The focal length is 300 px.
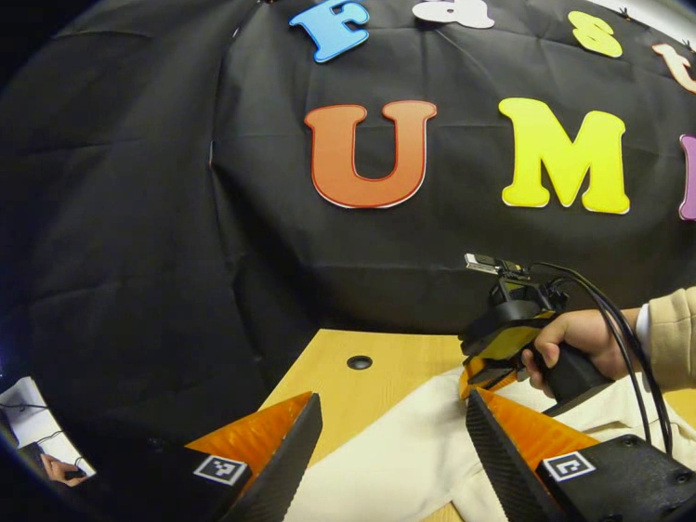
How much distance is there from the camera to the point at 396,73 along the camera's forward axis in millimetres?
570

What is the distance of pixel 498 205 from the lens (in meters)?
0.56

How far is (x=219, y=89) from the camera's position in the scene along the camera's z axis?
0.63 metres

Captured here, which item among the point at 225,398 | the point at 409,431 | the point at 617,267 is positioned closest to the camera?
the point at 409,431

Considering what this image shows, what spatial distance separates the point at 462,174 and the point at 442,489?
64.0 centimetres

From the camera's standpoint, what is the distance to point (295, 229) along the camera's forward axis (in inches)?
27.39

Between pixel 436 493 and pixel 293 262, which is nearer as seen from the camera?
pixel 436 493

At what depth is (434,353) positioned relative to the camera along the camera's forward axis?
1.951 ft

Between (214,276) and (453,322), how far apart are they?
63.4 cm

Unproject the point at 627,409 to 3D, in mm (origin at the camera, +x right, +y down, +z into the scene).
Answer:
(432, 270, 251)

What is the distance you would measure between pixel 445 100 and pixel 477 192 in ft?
0.84

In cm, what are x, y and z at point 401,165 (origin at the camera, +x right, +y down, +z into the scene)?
(11.1, -23.8, 61.1)

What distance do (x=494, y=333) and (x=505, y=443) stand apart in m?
0.17

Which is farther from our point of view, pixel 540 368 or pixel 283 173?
pixel 283 173

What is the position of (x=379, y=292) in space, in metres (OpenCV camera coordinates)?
(0.074, 0.083, 0.692)

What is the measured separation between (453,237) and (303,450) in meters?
0.59

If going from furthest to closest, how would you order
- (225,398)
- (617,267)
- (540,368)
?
1. (225,398)
2. (617,267)
3. (540,368)

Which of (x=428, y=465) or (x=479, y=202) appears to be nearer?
(x=428, y=465)

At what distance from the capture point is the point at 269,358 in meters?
0.83

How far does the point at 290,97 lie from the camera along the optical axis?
0.63 metres

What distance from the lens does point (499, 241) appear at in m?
0.58

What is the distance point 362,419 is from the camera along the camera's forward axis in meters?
0.41

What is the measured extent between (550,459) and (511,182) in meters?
0.62
